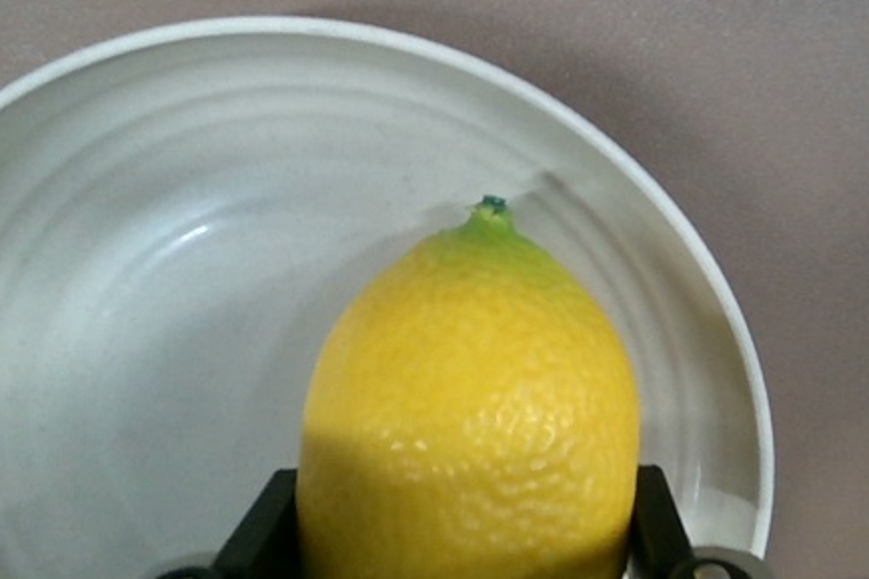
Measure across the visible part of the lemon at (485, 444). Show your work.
True size ≈ 5.7 cm
Opposite edges: (302, 438), (637, 449)
Apparent size = √((637 − 302)² + (449 − 438)²) = 335 px
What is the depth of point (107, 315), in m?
0.18
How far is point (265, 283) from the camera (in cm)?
17.5
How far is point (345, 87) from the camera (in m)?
0.16
